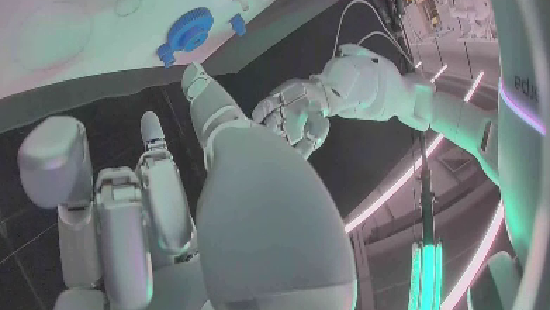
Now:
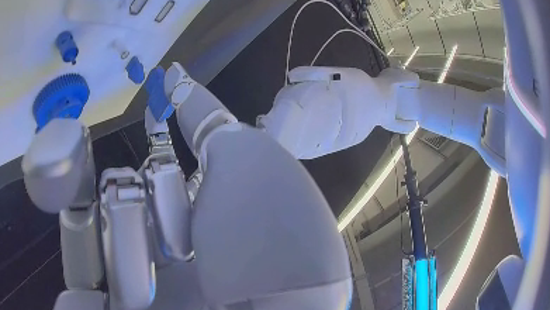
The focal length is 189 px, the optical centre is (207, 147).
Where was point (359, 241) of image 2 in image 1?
[367, 245]
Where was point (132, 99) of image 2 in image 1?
[213, 51]
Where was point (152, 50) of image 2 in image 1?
[250, 12]
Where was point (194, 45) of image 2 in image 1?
[268, 18]
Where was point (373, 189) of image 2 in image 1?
[385, 196]
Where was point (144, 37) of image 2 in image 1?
[253, 0]
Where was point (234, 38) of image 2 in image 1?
[290, 21]
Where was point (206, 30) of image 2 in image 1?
[280, 8]
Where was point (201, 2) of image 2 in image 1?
out of view
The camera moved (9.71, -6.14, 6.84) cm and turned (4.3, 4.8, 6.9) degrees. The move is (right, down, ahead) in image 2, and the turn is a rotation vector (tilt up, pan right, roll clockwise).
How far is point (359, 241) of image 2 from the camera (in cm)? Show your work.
Same point in image 1: (367, 245)
Lens distortion: too large to triangulate
Depth by eye ≈ 229.0 cm
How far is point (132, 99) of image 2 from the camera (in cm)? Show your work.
Same point in image 1: (213, 51)
Lens distortion: too large to triangulate
Depth by eye ≈ 31.9 cm
